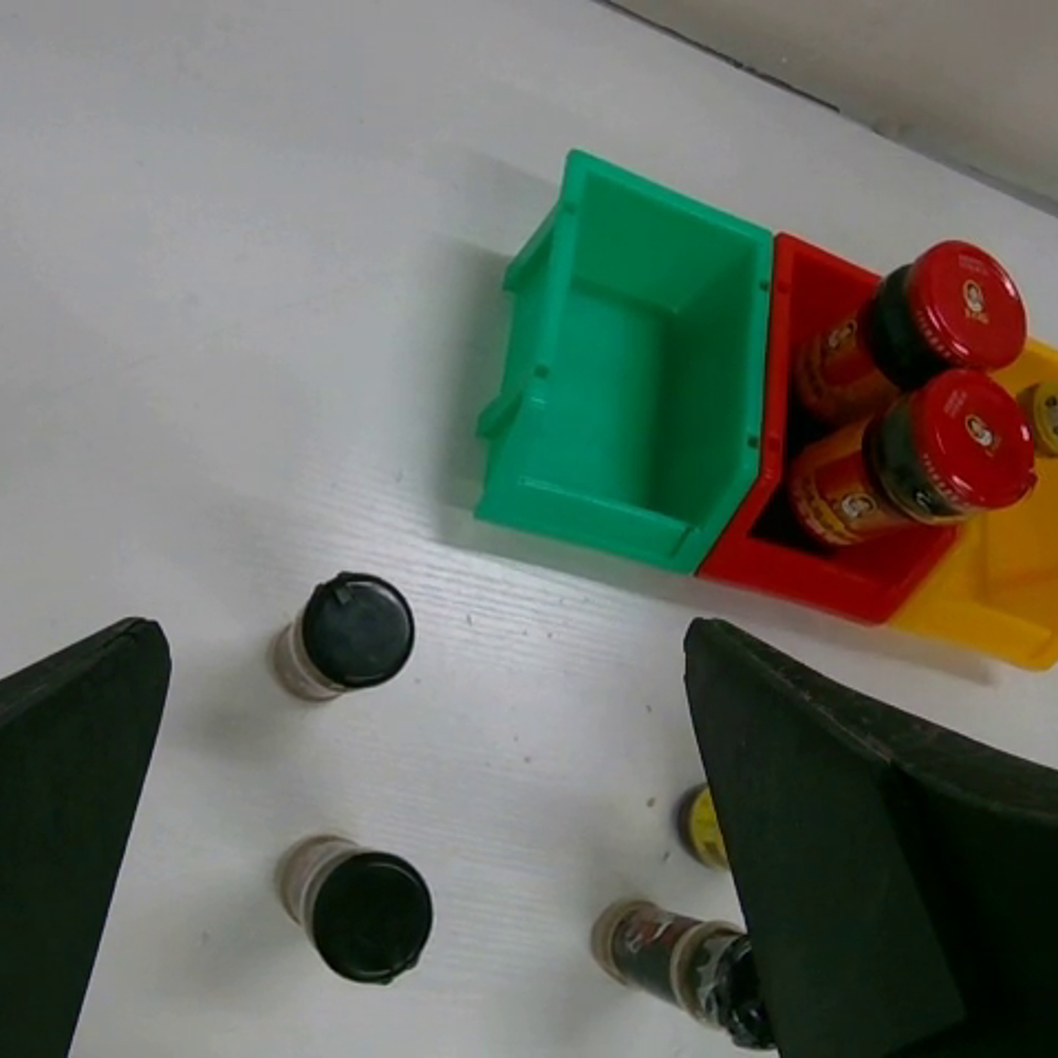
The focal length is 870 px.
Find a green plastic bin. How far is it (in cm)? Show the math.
Pixel: (620, 428)
Edges: (599, 547), (665, 187)
Span in the image = sqrt((665 - 599)^2 + (547 - 187)^2) = 366 px
Real span ≈ 18.3 cm
Depth = focal length * real span / span in the image = 870 * 18.3 / 366 = 43.5 cm
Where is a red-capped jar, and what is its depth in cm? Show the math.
Pixel: (944, 457)
Edges: (893, 406), (926, 523)
Span in the image = sqrt((926 - 893)^2 + (523 - 406)^2) = 122 px
Real span ≈ 5.5 cm
Depth = focal length * real span / span in the image = 870 * 5.5 / 122 = 39.2 cm
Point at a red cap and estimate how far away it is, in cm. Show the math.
Pixel: (964, 298)
Edges: (936, 245), (998, 369)
Span in the image = sqrt((998 - 936)^2 + (369 - 245)^2) = 139 px
Real span ≈ 6.4 cm
Depth = focal length * real span / span in the image = 870 * 6.4 / 139 = 40.1 cm
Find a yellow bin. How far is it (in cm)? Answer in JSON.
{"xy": [1032, 574], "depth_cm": 51.0}
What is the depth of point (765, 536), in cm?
46.9
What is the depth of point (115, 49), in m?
0.440
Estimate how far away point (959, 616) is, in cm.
46.8
